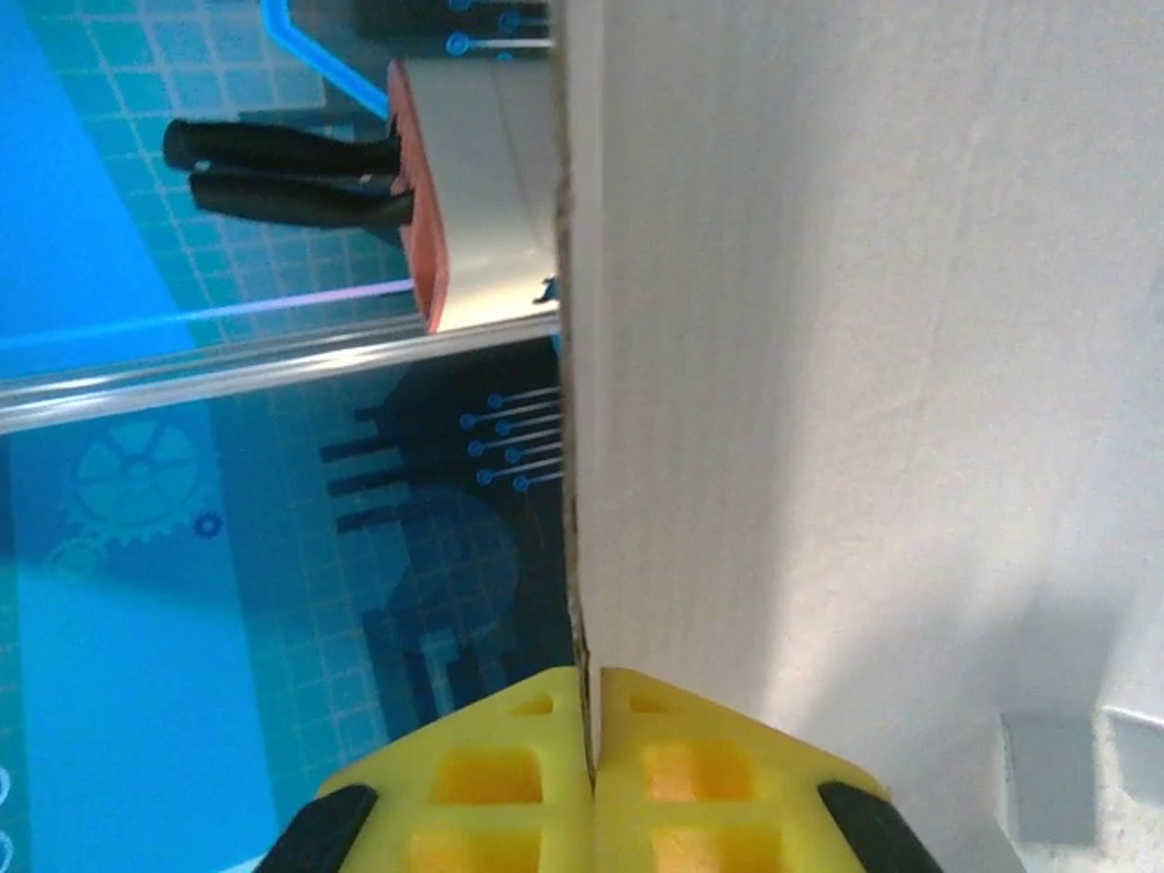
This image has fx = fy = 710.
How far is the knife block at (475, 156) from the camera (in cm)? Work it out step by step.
True span ≈ 14.8 cm
Endpoints: (468, 61), (488, 322)
Span in the image = √((488 - 468)² + (322 - 61)²) = 262 px
Depth = focal length · true span / span in the image = 710 · 14.8 / 262 = 40.1 cm
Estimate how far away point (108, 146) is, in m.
0.535
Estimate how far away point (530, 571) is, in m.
0.794
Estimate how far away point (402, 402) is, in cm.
84.1
